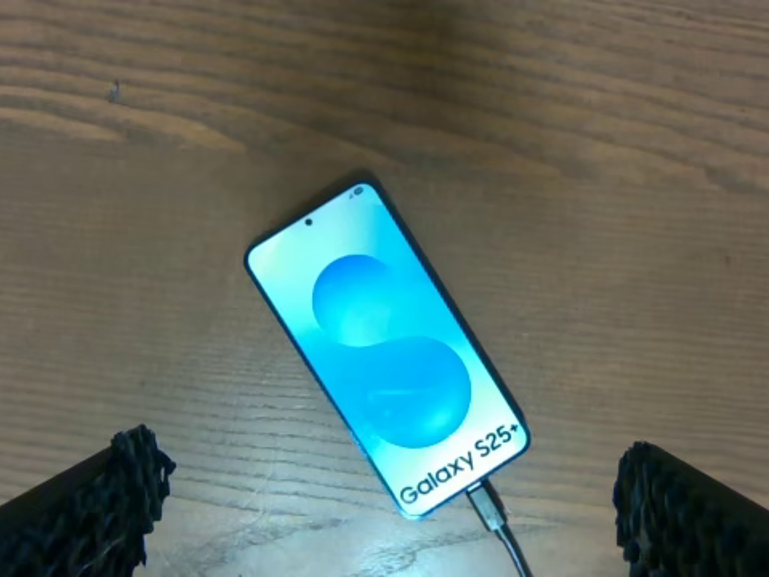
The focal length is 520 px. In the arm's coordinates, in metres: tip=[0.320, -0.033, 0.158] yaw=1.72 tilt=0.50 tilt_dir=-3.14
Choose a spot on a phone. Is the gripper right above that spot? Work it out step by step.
Phone: pixel (348, 282)
Where the gripper would land: (361, 371)
Offset right in the image ≈ -0.007 m
Offset up in the image ≈ 0.042 m
Image right, in the arm's axes = (cos(yaw), sin(yaw)) = (cos(1.72), sin(1.72)) = (-0.149, 0.989)
Image up, in the arm's axes = (-sin(yaw), cos(yaw)) = (-0.989, -0.149)
Move = offset right · image right + offset up · image up = -0.007 · (-0.149, 0.989) + 0.042 · (-0.989, -0.149) = (-0.040, -0.013) m
Goal = tip + move = (0.320, -0.033) + (-0.040, -0.013) = (0.280, -0.046) m
Distance to move = √((-0.040)² + (-0.013)²) = 0.042 m
Lined up (within 0.02 m)? 0.042 ≥ 0.02, so no
